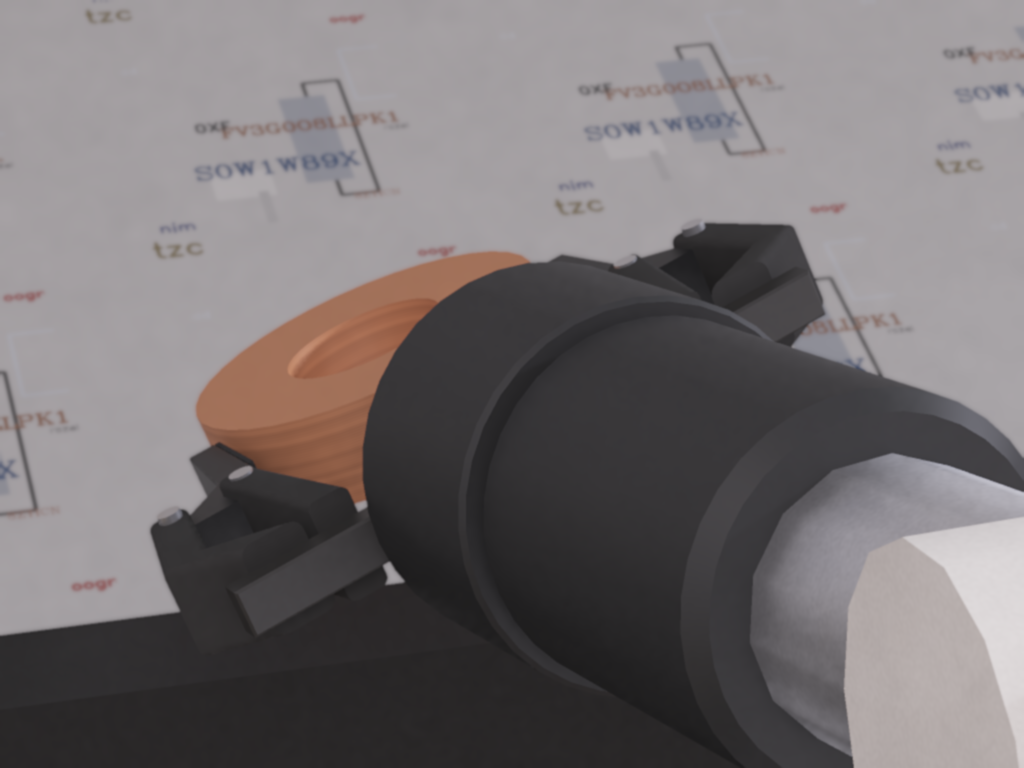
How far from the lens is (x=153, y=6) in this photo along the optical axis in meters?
2.57

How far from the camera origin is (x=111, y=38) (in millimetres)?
2533

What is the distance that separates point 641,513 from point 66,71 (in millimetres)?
2032

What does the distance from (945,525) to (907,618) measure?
35 millimetres

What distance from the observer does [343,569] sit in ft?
1.98

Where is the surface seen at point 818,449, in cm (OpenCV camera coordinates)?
(4.3, 0.9, 49.4)

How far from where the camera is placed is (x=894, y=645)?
437mm

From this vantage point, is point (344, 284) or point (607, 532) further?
point (344, 284)

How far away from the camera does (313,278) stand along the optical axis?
2.34 m

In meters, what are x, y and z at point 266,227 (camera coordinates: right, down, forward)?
(-0.165, -0.105, 2.376)

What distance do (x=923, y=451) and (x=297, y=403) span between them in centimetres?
18.9

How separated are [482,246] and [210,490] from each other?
5.643 ft

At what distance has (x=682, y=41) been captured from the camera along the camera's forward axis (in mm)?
2575

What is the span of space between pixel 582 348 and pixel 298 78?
1.97 m

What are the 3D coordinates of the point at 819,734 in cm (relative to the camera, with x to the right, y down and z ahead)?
(4.3, 4.9, 49.5)

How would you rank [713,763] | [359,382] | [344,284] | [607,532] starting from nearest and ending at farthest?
[607,532] < [359,382] < [713,763] < [344,284]

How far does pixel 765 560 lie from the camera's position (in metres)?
0.49

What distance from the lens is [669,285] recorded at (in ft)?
2.09

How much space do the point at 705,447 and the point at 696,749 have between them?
0.24 meters

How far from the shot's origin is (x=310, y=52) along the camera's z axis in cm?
253.5

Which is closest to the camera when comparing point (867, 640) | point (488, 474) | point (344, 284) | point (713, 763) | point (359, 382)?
point (867, 640)

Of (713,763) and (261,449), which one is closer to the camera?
(261,449)

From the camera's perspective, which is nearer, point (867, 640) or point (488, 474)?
point (867, 640)
